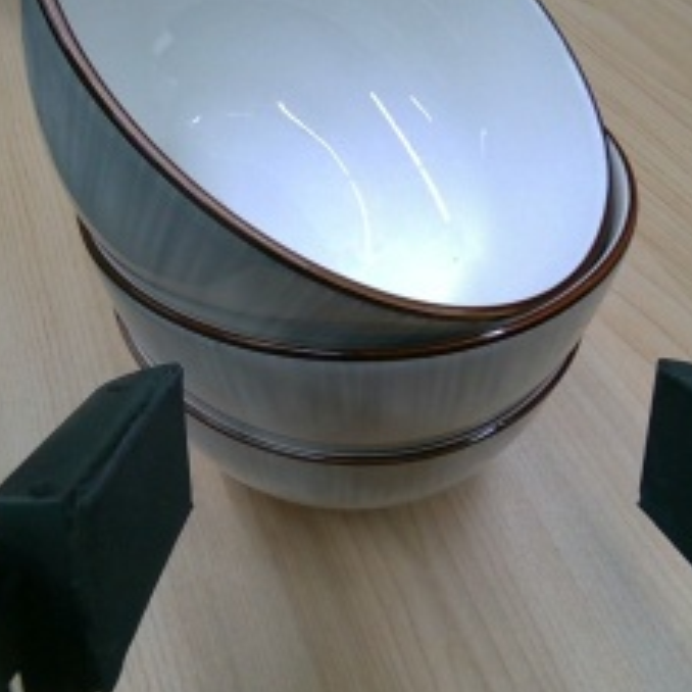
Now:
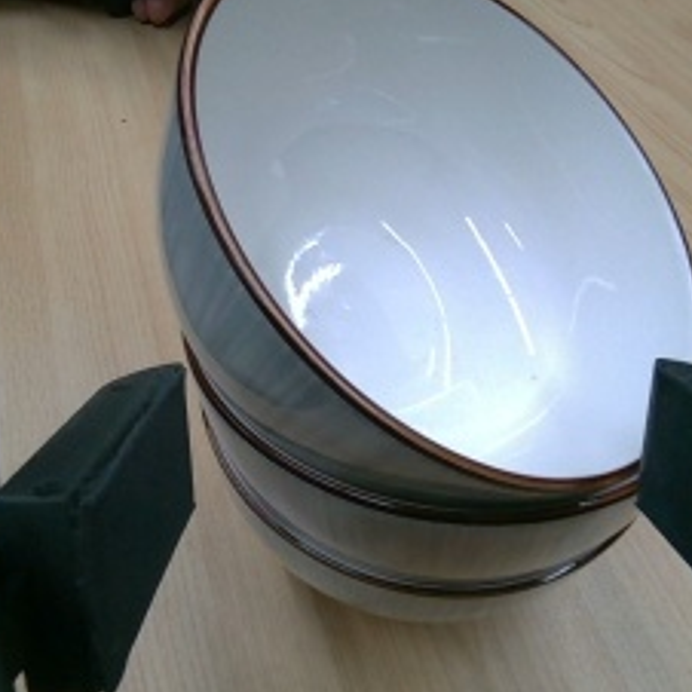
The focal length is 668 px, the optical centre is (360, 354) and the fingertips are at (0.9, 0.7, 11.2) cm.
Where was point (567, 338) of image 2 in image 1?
[483, 209]
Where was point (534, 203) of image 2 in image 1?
[445, 78]
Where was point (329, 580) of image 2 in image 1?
[268, 470]
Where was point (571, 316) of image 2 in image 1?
[485, 188]
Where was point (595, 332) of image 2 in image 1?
[511, 201]
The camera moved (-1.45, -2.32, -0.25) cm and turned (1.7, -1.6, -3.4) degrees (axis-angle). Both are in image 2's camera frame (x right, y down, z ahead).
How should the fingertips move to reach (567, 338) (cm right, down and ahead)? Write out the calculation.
Same point in image 1: (483, 209)
Lens distortion: small
Corrected for the turn = (483, 209) rotated by (-1.7, 1.6, 3.4) degrees = (509, 237)
Shift in y = 237 - 338 = -101 px
Pixels from centre = 237 - 354 = -117 px
Depth = (focal length × move down - pixels from centre × move ahead) / shift = (668 × (-2.32) - (-117) × (-0.25)) / (-101) = (-1549.76 - 29.25) / (-101) = -1579.01 / (-101) = 15.6 cm
Right of the camera = (x - centre x) × depth / focal length = (567 - 360) × 15.6 / 668 = 4.8 cm
Down from the camera = (y - centre y) × depth / focal length = (338 - 354) × 15.6 / 668 = -0.4 cm
From the fingertips = (right, down, depth) - fingertips = (4.8, -0.4, 15.6) - (0.9, 0.7, 11.2) = (3.9, -1.1, 4.4) cm
Is that point where the fingertips would close? no
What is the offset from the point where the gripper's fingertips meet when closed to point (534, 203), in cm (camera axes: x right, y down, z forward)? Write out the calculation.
Same point in image 1: (445, 78)
Lens distortion: small
Corrected for the turn = (445, 78) rotated by (-1.7, 1.6, 3.4) degrees = (478, 106)
Shift in y = 106 - 203 = -97 px
Pixels from centre = 106 - 354 = -248 px
Depth = (focal length × move down - pixels from centre × move ahead) / shift = (668 × (-2.32) - (-248) × (-0.25)) / (-97) = (-1549.76 - 62) / (-97) = -1611.76 / (-97) = 16.6 cm
Right of the camera = (x - centre x) × depth / focal length = (534 - 360) × 16.6 / 668 = 4.3 cm
Down from the camera = (y - centre y) × depth / focal length = (203 - 354) × 16.6 / 668 = -3.8 cm
From the fingertips = (right, down, depth) - fingertips = (4.3, -3.8, 16.6) - (0.9, 0.7, 11.2) = (3.4, -4.5, 5.4) cm
Is that point where the fingertips would close? no
